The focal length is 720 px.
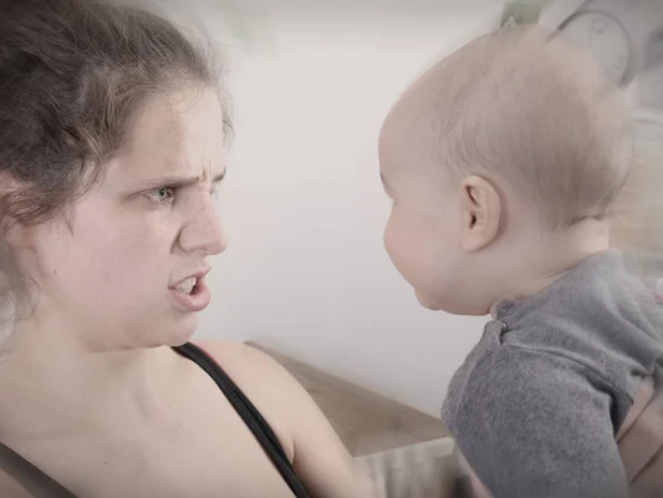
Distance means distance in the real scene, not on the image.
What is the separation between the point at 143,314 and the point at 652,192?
40 cm

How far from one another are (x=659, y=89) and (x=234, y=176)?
1.11ft

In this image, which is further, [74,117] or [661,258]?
[661,258]

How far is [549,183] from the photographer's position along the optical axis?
49 centimetres

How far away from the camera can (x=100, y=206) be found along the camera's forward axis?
0.48 metres

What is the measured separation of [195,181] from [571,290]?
0.27 metres

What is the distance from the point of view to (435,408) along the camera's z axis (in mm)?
567

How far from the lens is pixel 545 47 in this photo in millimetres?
499

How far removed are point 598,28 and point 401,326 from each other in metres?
0.27

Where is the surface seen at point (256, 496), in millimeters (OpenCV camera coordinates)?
(-58, 191, 556)

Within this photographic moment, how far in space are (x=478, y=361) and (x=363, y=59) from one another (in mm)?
233

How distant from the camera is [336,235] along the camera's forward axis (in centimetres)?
55

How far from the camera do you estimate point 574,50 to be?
1.67 ft

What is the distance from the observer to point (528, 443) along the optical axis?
1.54ft

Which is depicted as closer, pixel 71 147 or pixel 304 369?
pixel 71 147

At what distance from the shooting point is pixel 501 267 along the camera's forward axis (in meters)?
0.52

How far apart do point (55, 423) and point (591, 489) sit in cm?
36

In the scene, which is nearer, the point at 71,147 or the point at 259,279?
the point at 71,147

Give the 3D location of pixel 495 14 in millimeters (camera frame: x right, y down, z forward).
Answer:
(120, -172, 528)

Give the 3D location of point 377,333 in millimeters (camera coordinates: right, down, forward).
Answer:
(36, 66, 567)

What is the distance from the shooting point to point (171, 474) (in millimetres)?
529
